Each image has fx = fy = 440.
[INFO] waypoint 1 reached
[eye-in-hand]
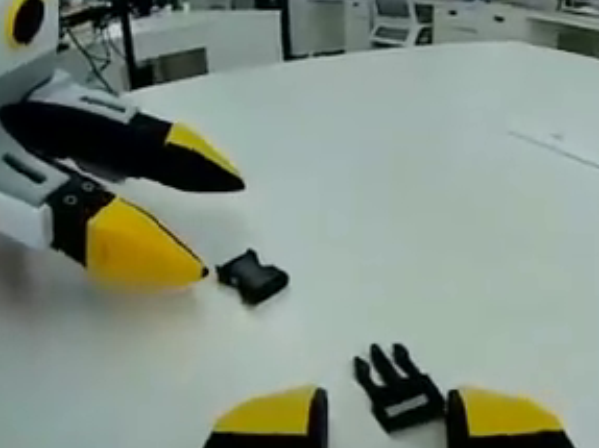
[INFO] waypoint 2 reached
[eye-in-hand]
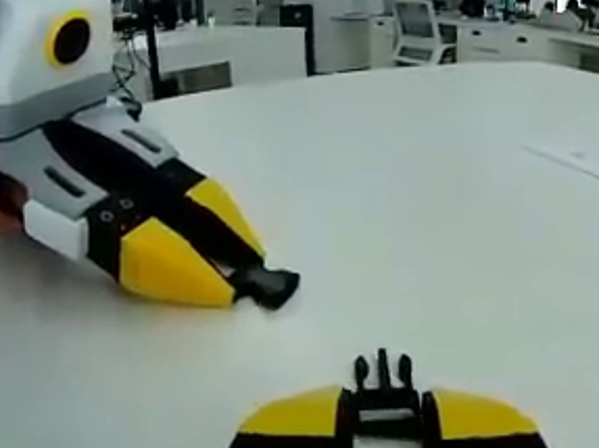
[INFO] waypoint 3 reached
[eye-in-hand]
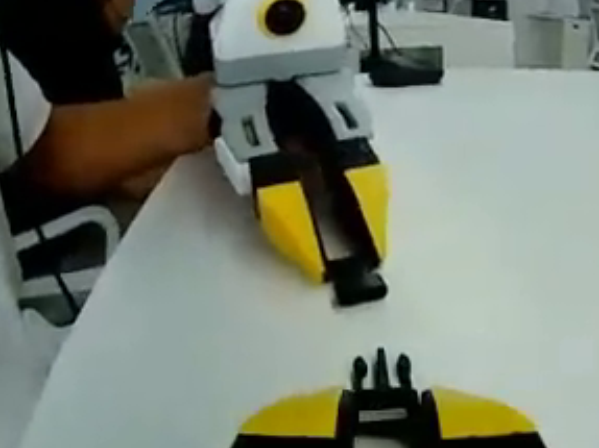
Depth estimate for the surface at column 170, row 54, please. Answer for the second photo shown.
About 184 centimeters.
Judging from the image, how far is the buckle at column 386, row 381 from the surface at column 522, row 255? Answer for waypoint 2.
About 10 centimeters.
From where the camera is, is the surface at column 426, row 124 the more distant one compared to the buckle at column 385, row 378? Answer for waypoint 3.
Yes.
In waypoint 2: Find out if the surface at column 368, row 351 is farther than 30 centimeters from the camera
No.
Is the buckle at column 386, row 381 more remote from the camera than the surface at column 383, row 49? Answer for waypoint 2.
No.
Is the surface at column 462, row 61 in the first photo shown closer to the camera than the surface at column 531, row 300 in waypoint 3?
No.
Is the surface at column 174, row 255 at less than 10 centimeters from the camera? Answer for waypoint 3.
No.
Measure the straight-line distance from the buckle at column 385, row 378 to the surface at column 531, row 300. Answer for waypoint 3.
About 7 centimeters.
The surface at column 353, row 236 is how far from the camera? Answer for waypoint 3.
About 20 centimeters.
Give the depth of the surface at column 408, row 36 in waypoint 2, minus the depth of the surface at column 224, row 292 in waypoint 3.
277 centimeters.
